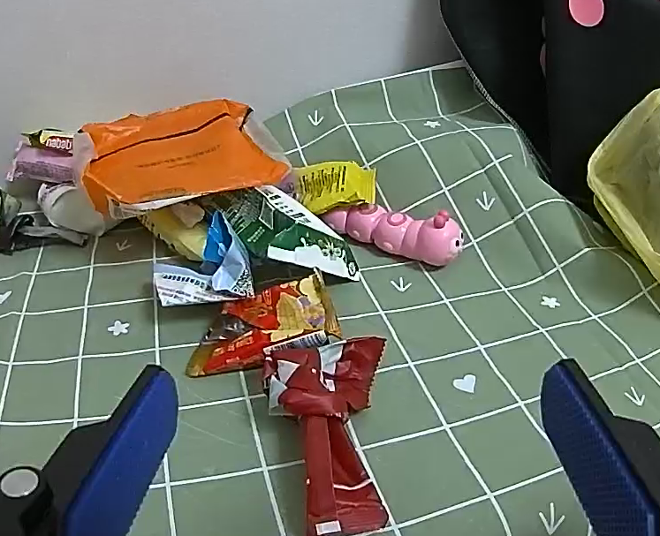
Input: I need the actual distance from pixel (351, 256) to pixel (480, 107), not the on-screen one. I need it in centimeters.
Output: about 21.8 cm
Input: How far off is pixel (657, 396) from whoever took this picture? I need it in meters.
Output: about 0.275 m
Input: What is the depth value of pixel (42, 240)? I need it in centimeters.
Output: about 39.6 cm
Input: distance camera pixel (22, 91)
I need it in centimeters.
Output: about 40.3 cm
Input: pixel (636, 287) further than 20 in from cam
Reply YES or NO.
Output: NO
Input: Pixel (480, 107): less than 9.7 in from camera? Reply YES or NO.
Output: NO
